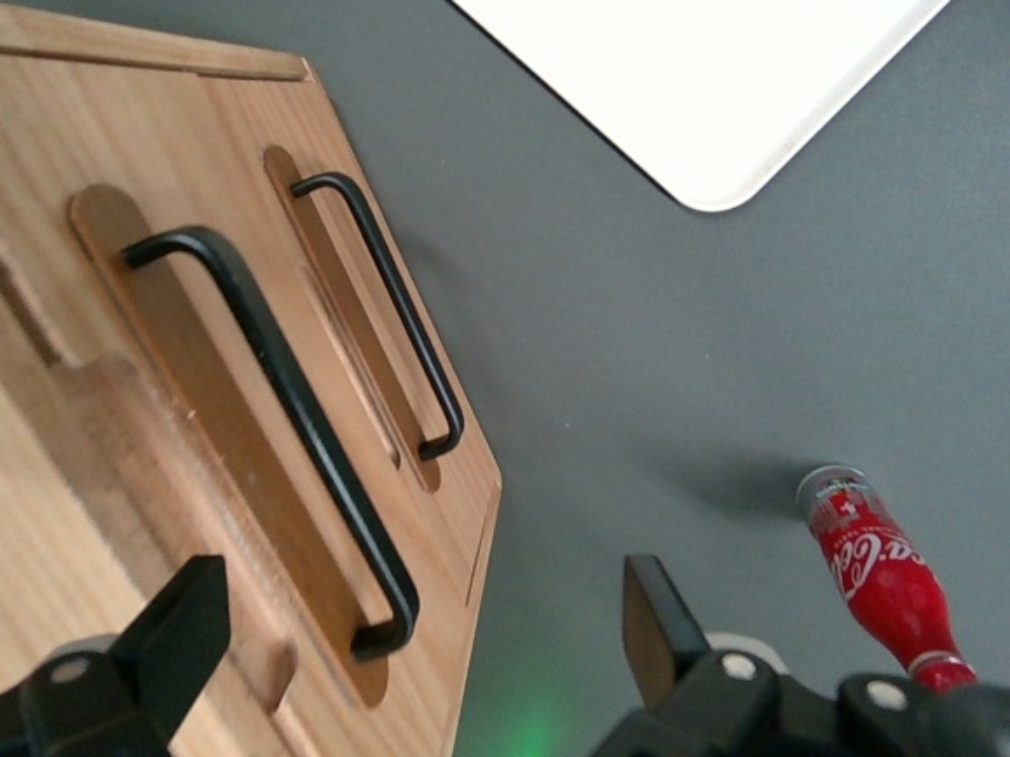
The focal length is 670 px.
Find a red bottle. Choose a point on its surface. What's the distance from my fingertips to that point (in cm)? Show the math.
Where the fingertips would meet: at (418, 570), depth ≈ 15.5 cm
Red bottle: at (892, 592), depth ≈ 37.9 cm
Ahead = object depth - fingertip depth = 37.9 - 15.5 = 22.4 cm
Right of the fingertips ≈ 25.6 cm
Down from the fingertips ≈ 9.1 cm
Total distance = √(ahead² + right² + down²) = √(22.4² + 25.6² + 9.1²) = 35.2 cm
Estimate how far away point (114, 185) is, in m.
0.218
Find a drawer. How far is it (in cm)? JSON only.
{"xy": [16, 133], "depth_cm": 18.8}
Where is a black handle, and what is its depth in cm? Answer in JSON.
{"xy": [197, 241], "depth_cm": 20.1}
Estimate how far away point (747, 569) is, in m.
0.532
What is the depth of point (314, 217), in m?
0.358
